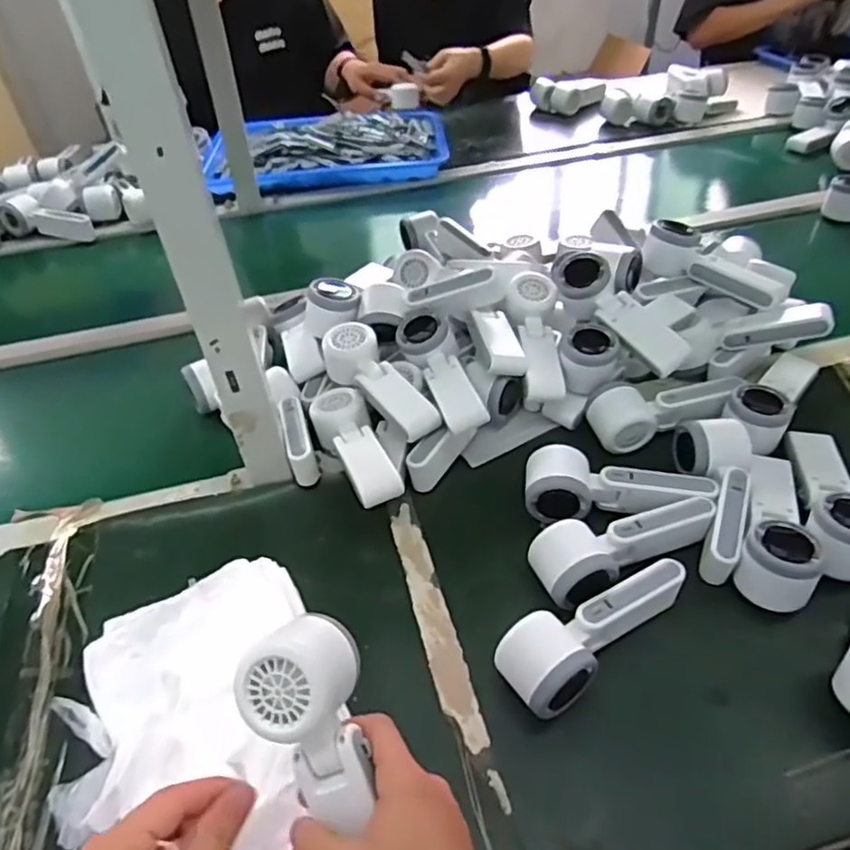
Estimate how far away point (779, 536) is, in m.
0.53
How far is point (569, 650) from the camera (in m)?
0.46
